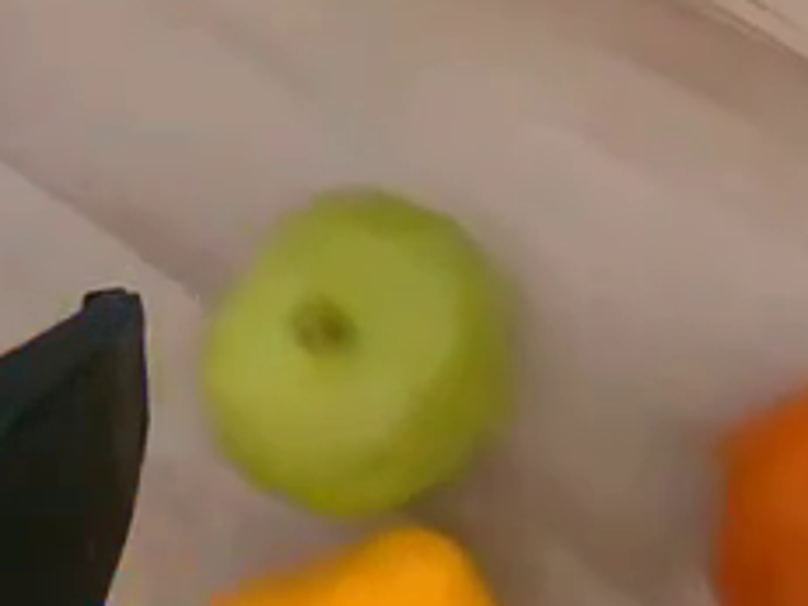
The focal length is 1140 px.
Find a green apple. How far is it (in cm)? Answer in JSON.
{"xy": [358, 348], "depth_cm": 24.7}
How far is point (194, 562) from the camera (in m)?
0.304
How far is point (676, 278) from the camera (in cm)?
29.5
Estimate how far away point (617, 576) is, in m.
0.283
